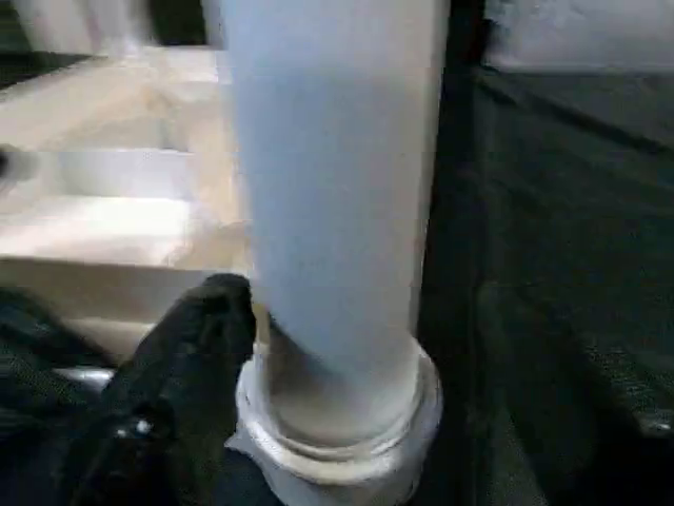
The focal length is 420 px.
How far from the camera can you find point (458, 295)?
210mm

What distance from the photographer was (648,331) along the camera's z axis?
184 millimetres

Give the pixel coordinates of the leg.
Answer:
(338,180)

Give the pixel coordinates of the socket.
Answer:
(338,428)

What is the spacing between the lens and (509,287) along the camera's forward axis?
0.213m

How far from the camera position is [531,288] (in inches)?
8.34

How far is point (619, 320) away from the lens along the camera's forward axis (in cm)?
19.0

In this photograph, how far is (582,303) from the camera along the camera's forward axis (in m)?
0.202
